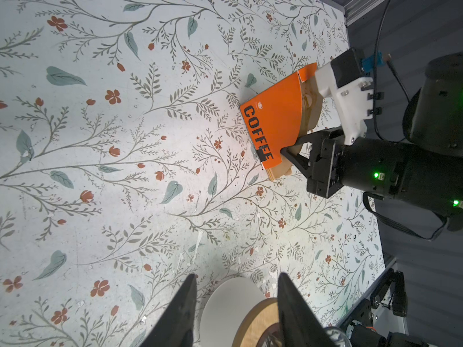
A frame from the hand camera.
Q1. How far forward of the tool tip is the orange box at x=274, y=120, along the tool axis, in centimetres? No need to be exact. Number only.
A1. 23

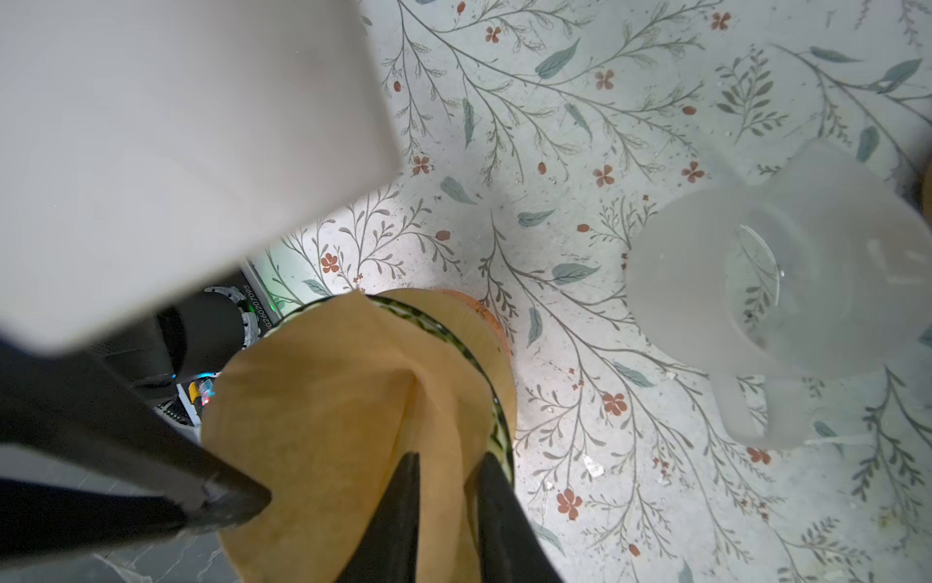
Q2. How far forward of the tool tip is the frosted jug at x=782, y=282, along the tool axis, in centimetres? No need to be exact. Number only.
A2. 12

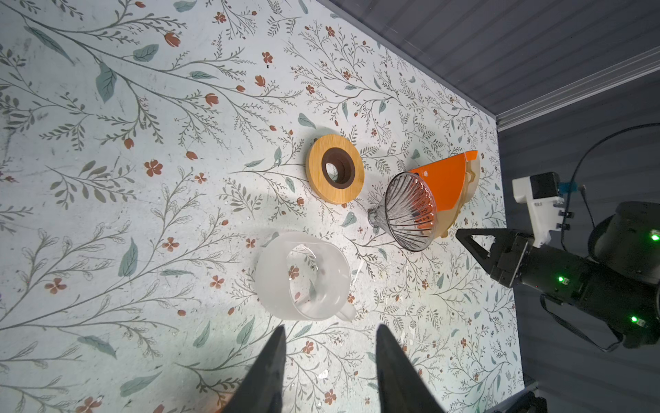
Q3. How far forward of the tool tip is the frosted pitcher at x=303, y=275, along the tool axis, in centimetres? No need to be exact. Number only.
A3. 19

